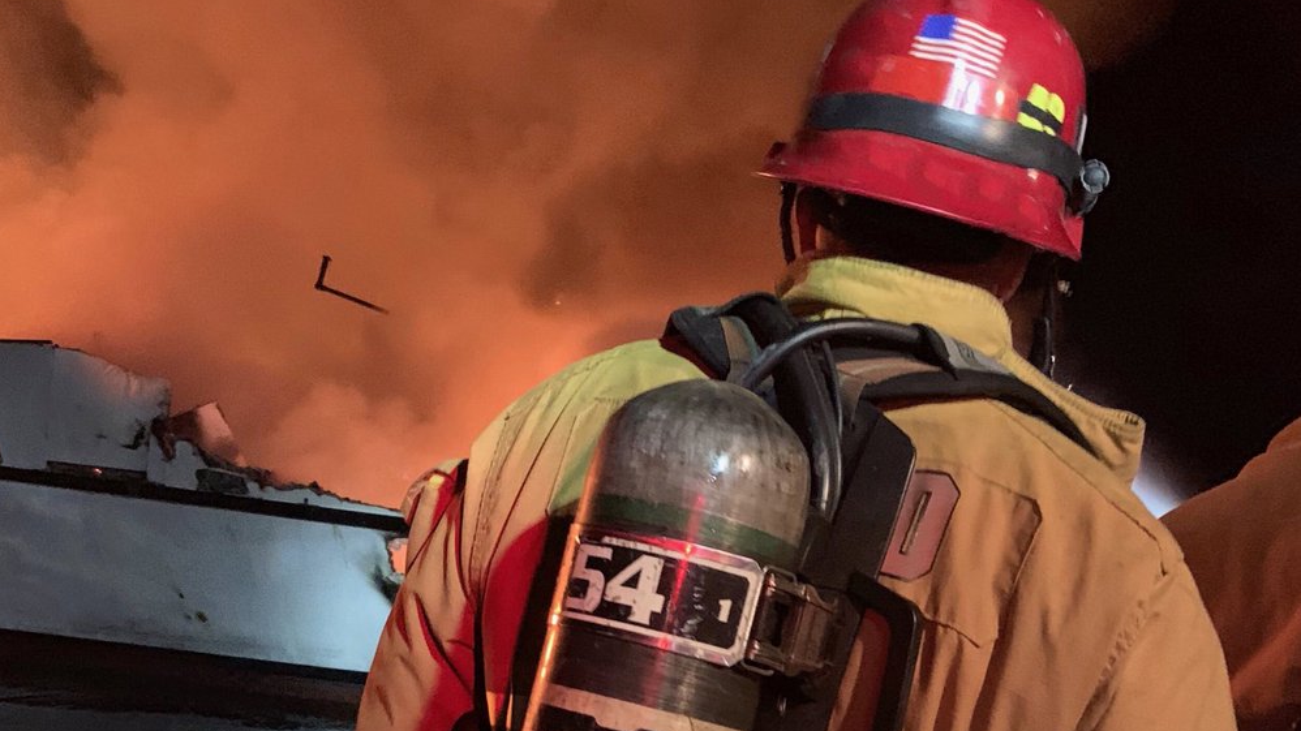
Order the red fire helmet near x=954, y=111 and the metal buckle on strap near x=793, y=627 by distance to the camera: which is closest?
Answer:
The metal buckle on strap.
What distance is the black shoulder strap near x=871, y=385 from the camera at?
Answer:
104 cm.
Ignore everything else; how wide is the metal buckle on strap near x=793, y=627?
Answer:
5 cm.
